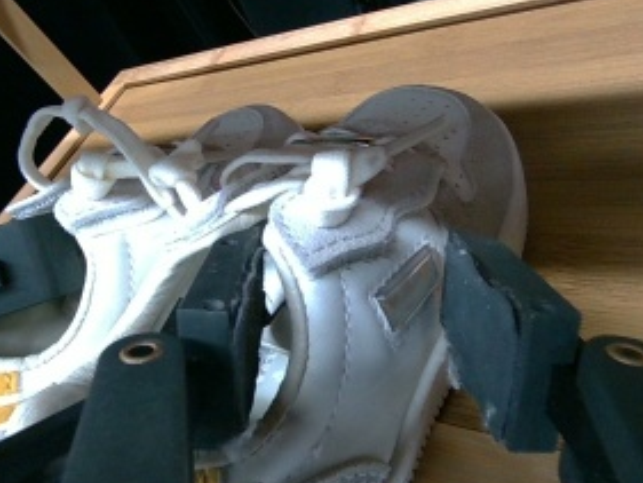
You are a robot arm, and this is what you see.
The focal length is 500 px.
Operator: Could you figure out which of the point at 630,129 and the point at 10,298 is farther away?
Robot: the point at 630,129
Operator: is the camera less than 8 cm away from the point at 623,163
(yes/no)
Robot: no
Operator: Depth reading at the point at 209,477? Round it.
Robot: 8 cm
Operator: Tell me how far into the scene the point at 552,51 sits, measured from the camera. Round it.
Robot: 20 cm
